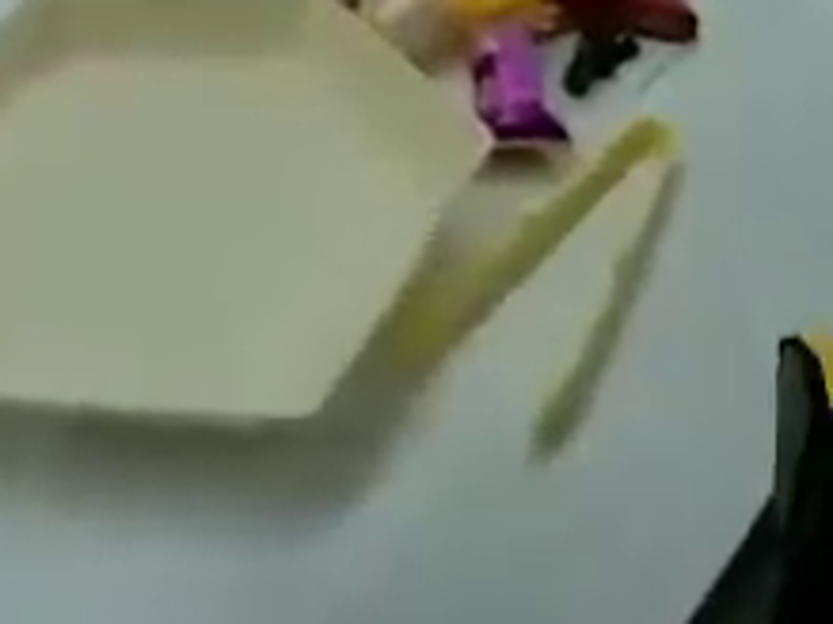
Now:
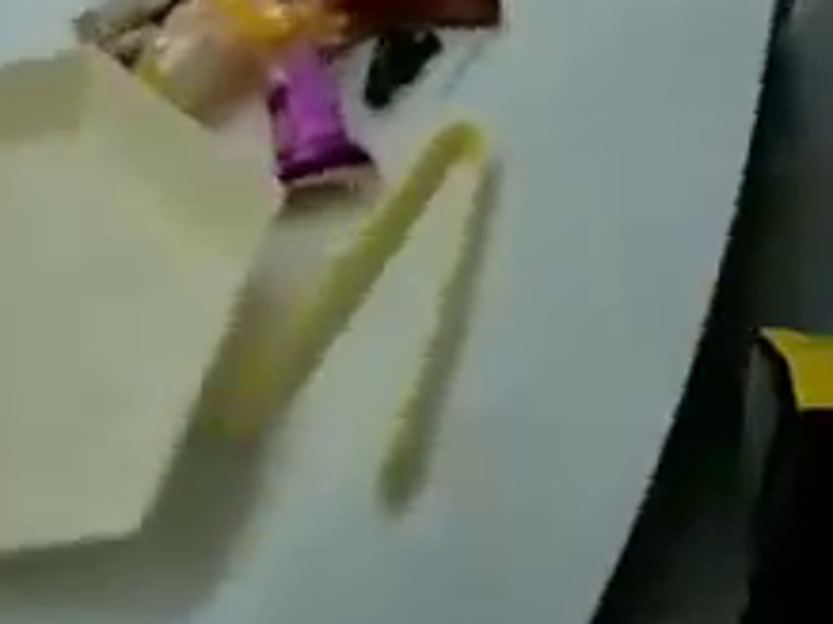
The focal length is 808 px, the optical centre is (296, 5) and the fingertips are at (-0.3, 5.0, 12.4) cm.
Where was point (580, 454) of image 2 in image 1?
[724, 433]
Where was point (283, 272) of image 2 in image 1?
[472, 223]
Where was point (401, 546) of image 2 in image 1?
[549, 485]
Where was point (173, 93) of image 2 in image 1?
[392, 38]
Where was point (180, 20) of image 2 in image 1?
out of view
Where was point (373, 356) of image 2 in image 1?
[544, 312]
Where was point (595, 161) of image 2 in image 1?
[770, 177]
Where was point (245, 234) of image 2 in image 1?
[444, 177]
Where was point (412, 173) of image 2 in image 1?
[604, 155]
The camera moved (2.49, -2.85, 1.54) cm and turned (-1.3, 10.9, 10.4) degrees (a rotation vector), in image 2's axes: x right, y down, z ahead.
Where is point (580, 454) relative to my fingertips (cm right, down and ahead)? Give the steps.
Same point in image 1: (724, 433)
Lens distortion: significant, but it mostly cancels in the depth
With the camera's turn undone = (724, 433) rotated by (1.3, -10.9, -10.4) degrees = (601, 313)
Parallax in y = 313 - 454 = -141 px
Pixels from centre = 313 - 5 = 308 px
Depth = (focal length × move down - pixels from centre × move ahead) / parallax = (808 × (-2.85) - 308 × 1.54) / (-141) = (-2302.8 - 474.32) / (-141) = -2777.12 / (-141) = 19.7 cm
Right of the camera ≈ 8.2 cm
Down from the camera ≈ 13.0 cm
From the fingertips = (right, down, depth) - fingertips = (8.2, 13.0, 19.7) - (-0.3, 5.0, 12.4) = (8.5, 8.0, 7.3) cm
Is that point where the fingertips would close? no
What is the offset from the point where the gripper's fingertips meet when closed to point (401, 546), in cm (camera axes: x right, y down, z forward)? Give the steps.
Same point in image 1: (549, 485)
Lens distortion: too large to triangulate
Depth ≈ 17.3 cm
Right of the camera ≈ 2.7 cm
Down from the camera ≈ 13.9 cm
From the fingertips = (right, down, depth) - fingertips = (2.7, 13.9, 17.3) - (-0.3, 5.0, 12.4) = (3.0, 8.9, 4.9) cm
Is that point where the fingertips would close? no
